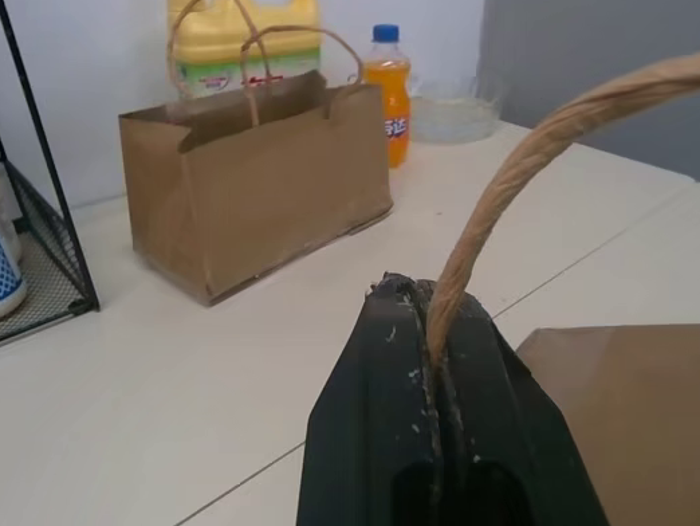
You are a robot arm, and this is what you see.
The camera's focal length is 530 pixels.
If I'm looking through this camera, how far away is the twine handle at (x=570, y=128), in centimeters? Roughly 5.9 cm.
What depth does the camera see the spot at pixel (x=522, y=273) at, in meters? The camera is 0.441 m from the spot at pixel (x=522, y=273).
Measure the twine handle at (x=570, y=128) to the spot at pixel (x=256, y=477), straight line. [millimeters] 272 mm or so.
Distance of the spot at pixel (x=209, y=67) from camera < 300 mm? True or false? false
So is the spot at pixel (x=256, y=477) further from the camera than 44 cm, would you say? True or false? false
